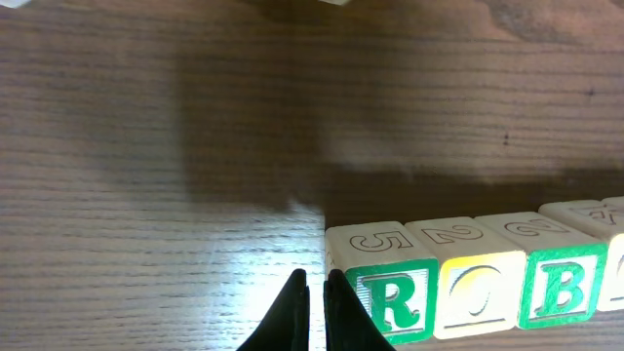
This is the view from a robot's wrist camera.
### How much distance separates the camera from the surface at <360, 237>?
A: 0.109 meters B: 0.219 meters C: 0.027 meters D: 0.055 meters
A

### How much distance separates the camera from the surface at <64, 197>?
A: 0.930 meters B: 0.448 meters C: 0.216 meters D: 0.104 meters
D

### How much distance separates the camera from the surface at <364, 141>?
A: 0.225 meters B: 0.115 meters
B

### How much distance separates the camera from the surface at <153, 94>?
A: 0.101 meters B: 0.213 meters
A

